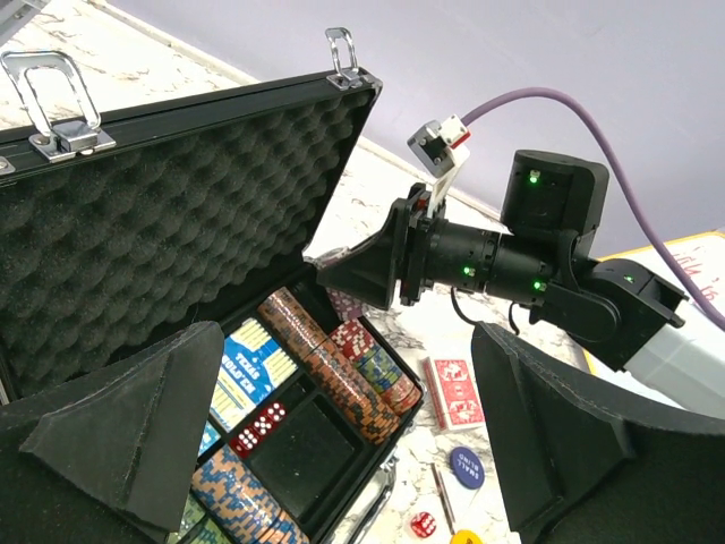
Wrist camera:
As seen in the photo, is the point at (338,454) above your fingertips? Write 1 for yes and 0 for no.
0
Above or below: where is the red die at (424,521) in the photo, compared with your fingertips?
below
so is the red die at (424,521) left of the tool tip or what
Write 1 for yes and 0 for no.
0
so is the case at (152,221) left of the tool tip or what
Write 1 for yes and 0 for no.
1
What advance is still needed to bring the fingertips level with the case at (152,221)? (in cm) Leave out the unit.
11.6
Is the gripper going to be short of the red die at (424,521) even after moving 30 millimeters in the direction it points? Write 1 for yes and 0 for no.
0
